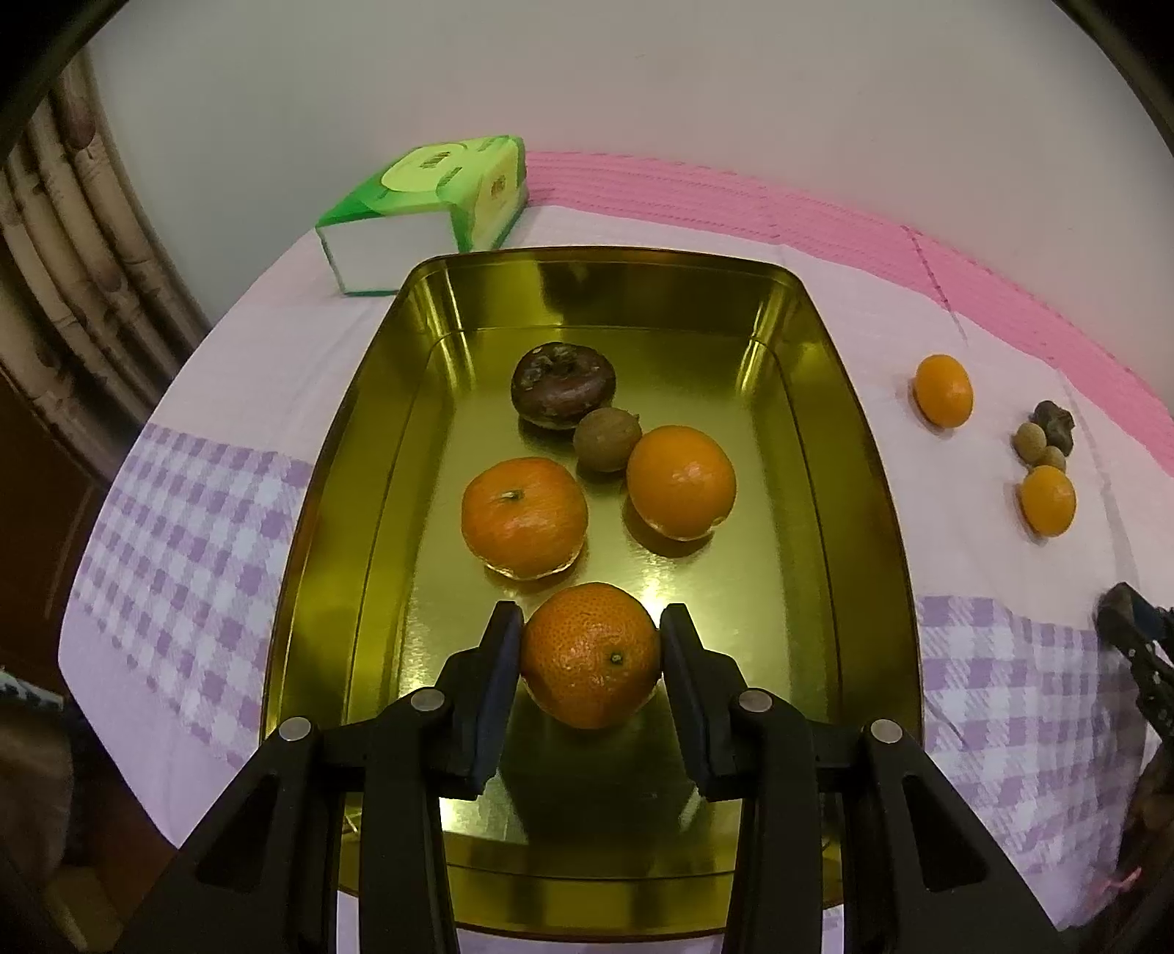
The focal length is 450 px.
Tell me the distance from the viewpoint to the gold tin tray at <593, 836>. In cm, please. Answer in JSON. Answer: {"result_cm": 11.5}
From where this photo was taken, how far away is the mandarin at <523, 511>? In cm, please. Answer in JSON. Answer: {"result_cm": 13.5}
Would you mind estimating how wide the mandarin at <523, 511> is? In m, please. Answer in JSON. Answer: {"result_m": 0.040}
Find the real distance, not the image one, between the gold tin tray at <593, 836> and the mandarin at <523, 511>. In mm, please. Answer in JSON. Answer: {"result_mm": 107}
